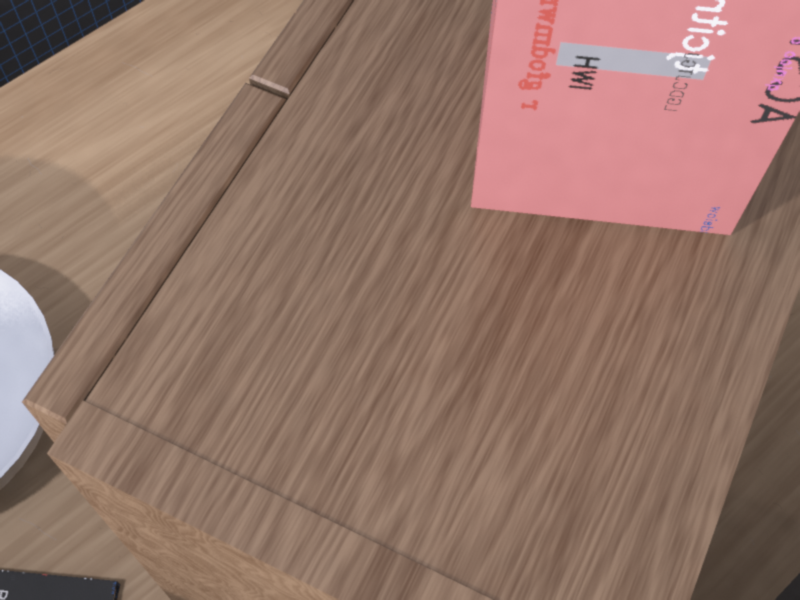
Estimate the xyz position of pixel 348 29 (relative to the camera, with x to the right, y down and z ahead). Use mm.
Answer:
(-16, -84, 329)

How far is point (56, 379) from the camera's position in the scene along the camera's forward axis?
0.274m

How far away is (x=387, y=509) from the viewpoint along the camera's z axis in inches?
10.19

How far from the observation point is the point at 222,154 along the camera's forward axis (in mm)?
307

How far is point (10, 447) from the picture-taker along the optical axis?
727 millimetres

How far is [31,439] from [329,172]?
0.440 m

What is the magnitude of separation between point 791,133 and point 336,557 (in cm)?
18.1

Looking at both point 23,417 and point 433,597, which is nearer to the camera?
point 433,597

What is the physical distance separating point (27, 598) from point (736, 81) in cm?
59.3

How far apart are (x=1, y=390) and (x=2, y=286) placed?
76 mm

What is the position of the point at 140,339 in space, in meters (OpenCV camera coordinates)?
(-0.068, 0.010, 0.279)

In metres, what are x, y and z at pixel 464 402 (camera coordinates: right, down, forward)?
(0.017, 0.026, 0.272)

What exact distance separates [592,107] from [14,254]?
0.654 metres

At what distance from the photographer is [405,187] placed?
0.992 feet

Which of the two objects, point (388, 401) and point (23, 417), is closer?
point (388, 401)

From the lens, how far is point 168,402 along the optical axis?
27.1cm

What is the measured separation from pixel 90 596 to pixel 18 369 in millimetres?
173

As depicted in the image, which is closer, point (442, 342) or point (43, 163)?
point (442, 342)

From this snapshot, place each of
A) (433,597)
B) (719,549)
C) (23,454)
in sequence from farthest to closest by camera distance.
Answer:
(719,549)
(23,454)
(433,597)

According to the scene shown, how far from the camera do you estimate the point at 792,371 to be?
77.3 centimetres

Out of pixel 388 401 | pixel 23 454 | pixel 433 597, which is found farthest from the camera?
pixel 23 454

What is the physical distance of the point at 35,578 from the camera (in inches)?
27.04

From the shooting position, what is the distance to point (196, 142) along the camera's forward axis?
0.862 meters
